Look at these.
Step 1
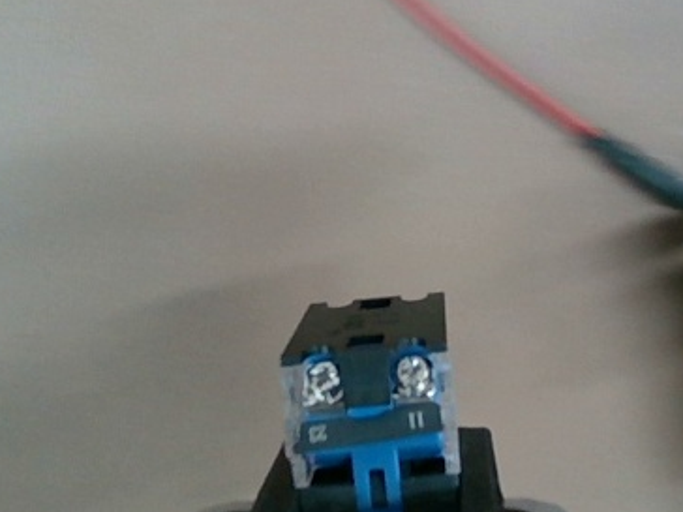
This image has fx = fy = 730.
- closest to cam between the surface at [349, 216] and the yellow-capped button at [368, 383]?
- The yellow-capped button at [368, 383]
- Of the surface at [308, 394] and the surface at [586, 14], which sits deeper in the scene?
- The surface at [586, 14]
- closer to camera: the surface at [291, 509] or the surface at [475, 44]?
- The surface at [291, 509]
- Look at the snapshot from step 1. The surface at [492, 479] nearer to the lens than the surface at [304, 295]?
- Yes
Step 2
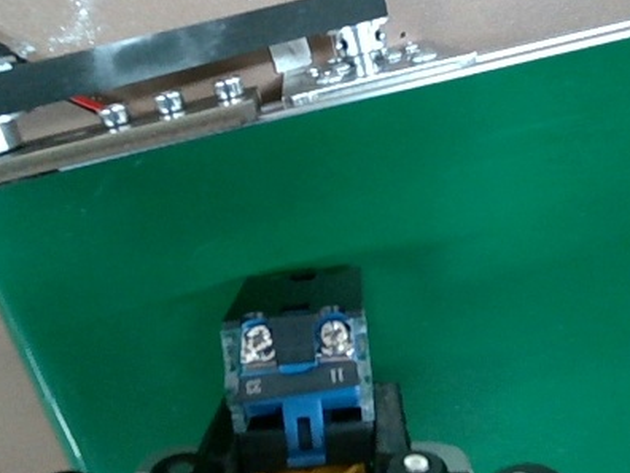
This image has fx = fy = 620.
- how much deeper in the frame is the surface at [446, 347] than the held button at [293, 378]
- About 4.3 cm
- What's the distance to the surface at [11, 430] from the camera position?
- About 25.5 cm
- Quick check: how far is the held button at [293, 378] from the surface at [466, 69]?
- About 8.3 cm
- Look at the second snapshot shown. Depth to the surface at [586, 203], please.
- About 15.9 cm
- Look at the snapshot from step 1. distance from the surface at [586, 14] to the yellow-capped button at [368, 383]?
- About 17.2 cm
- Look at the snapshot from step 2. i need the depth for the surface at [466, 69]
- About 14.6 cm
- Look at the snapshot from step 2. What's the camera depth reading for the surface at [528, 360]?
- About 17.4 cm
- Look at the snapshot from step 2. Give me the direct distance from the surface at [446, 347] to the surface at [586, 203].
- About 5.5 cm
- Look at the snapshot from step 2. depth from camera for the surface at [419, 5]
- About 20.4 cm
